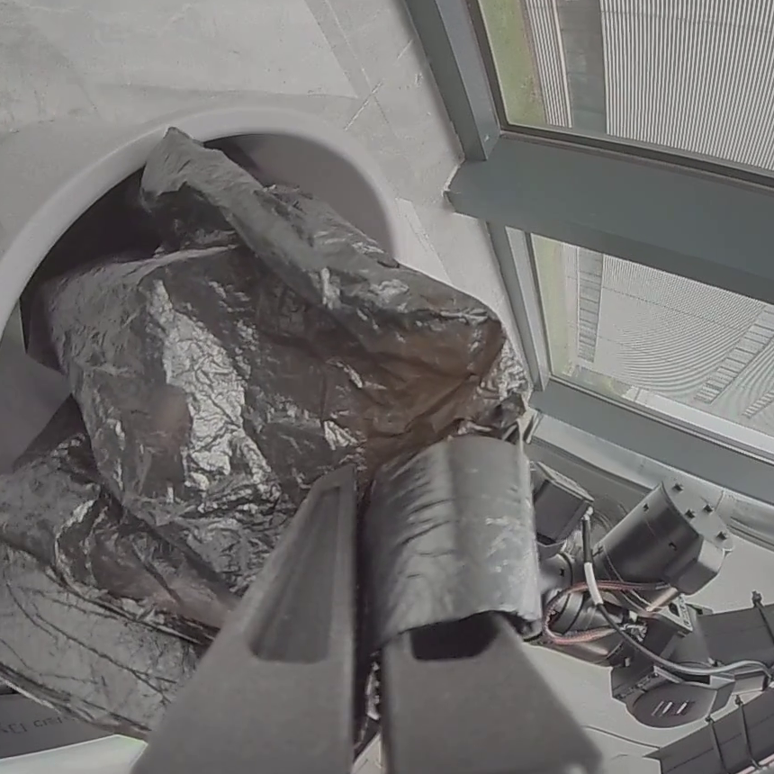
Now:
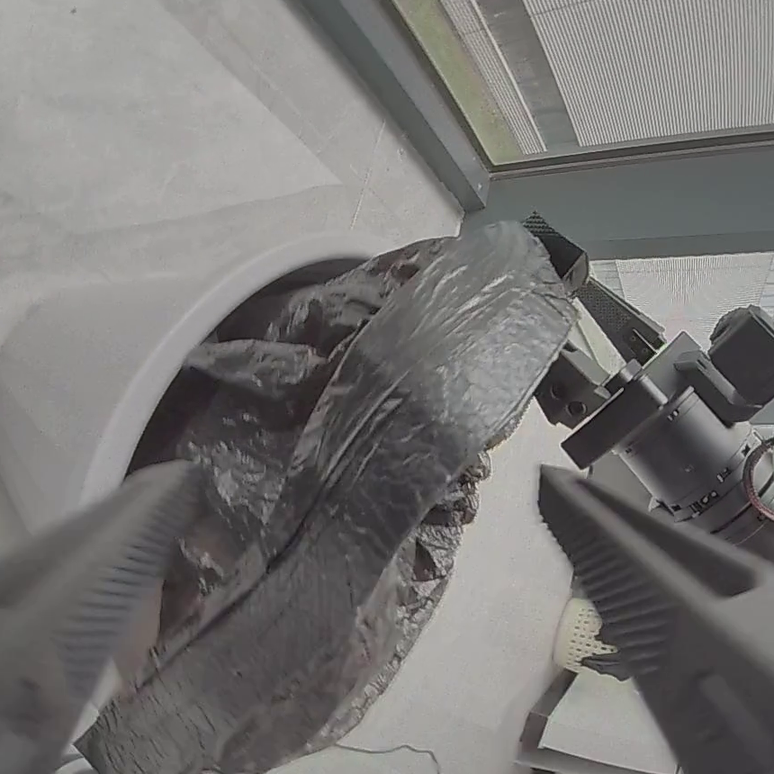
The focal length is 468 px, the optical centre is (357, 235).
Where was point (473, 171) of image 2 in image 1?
[486, 122]
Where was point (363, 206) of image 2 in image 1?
[364, 113]
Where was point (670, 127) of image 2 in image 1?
[694, 141]
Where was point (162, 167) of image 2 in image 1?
[171, 4]
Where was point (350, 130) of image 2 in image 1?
[374, 36]
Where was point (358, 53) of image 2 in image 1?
out of view
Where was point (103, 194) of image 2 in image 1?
[106, 12]
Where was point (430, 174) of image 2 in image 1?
[443, 109]
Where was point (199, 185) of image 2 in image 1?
[203, 34]
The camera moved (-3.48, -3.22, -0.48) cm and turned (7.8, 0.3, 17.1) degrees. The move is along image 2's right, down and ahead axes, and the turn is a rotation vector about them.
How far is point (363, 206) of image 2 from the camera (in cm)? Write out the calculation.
Same point in image 1: (364, 113)
Lens distortion: small
Without the rotation = (364, 113) rotated by (-7.8, -0.3, -17.1) degrees = (335, 182)
Parallax in x = 335 − 363 = -28 px
Pixels from centre = 335 − 357 = -22 px
Depth = (focal length × move right − pixels from centre × move ahead) ÷ parallax = (468 × (-3.48) − (-22) × (-0.48)) ÷ (-28) = (-1628.64 − 10.56) ÷ (-28) = -1639.2 ÷ (-28) = 58.5 cm
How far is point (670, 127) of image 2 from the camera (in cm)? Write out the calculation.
Same point in image 1: (694, 141)
Lens distortion: too large to triangulate
Depth ≈ 62.6 cm
